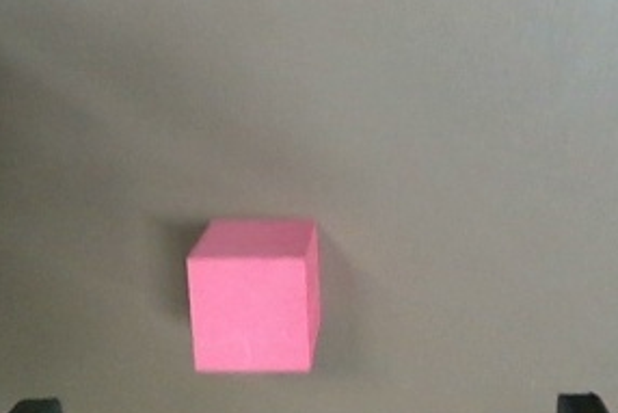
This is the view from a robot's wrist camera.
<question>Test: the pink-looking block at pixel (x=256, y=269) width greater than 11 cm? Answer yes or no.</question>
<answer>No</answer>
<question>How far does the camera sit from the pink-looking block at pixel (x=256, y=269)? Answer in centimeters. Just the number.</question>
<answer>41.0</answer>
